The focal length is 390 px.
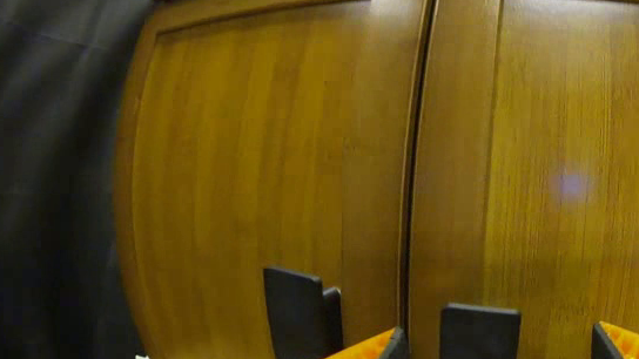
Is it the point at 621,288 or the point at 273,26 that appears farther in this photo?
the point at 273,26

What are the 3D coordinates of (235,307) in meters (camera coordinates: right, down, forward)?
(-0.067, 0.097, 0.247)

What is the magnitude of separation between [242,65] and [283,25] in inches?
1.56

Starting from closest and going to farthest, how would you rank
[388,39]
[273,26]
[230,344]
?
1. [388,39]
2. [273,26]
3. [230,344]

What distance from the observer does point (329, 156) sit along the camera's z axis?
20.0 cm

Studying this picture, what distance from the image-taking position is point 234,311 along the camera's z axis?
0.248m

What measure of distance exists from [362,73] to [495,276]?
133 mm

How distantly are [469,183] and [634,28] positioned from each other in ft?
0.384

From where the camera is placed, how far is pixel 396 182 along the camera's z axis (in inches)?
7.03

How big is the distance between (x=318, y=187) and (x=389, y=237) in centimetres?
4.9

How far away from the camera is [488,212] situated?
0.503 ft

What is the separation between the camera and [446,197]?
0.537ft

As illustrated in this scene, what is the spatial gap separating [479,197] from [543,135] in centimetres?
4.3

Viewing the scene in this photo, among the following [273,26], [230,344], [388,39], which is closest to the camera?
[388,39]

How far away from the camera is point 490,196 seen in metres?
0.153

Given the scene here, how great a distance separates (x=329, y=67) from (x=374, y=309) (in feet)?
0.484

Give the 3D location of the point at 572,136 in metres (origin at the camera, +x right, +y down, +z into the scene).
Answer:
(0.106, -0.021, 0.131)

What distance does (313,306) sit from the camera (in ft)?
0.531

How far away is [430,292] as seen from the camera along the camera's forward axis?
6.65 inches

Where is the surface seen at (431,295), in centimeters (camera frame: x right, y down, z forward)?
(5.0, 6.4, 16.9)

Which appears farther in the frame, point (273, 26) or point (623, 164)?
point (273, 26)

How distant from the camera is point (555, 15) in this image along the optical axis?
13.4cm

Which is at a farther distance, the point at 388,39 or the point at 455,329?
the point at 388,39
